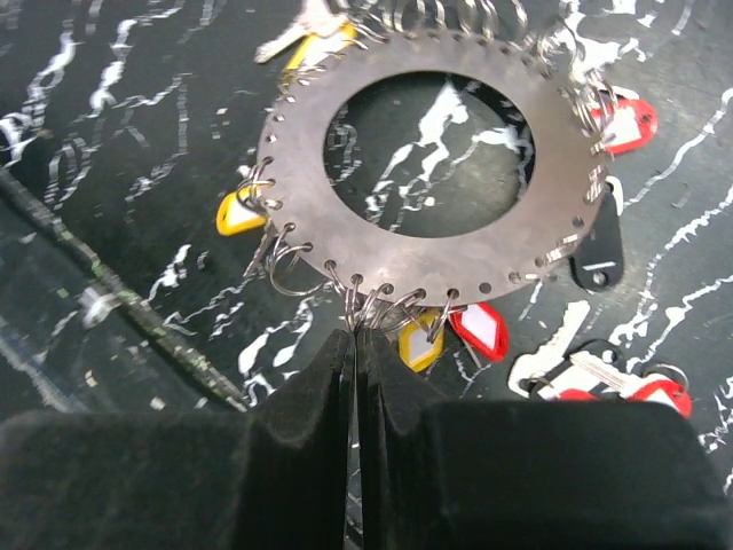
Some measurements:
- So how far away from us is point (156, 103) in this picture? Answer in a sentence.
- It's about 24.5 cm away.
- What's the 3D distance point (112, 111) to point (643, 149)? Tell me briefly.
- Roughly 27.4 cm in a straight line.
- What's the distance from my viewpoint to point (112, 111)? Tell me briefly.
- 25.0 cm, roughly.
